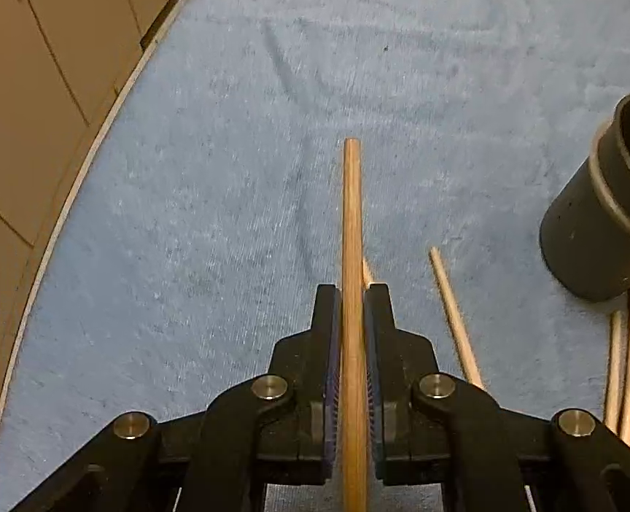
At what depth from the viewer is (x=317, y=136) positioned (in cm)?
28.0

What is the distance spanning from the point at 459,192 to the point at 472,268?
0.051 meters

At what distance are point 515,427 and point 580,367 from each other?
0.601ft

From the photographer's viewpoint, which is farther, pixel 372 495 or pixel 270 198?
pixel 270 198

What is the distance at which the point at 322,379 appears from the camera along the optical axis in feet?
0.290

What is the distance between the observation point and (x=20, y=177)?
87.5cm

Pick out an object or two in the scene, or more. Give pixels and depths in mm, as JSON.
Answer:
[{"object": "holder", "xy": [595, 238], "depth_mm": 195}, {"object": "wooden chopstick", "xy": [352, 220], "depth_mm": 138}, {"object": "blue towel", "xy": [392, 75], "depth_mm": 304}]

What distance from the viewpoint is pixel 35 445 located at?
0.640 ft

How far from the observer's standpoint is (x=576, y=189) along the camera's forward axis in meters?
0.205

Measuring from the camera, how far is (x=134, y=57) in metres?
1.277

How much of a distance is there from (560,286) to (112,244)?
26.3 centimetres

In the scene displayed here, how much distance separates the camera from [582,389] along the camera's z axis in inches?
8.26

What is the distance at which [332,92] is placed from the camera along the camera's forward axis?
297 mm

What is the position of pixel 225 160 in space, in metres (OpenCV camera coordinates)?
(-0.056, -0.059, 0.272)

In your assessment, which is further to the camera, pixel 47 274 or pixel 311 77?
pixel 311 77

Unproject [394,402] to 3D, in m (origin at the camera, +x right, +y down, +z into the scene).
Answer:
(0.014, 0.027, 0.079)

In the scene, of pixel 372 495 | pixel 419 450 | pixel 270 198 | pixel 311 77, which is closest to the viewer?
pixel 419 450

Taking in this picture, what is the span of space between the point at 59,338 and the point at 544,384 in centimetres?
26.5
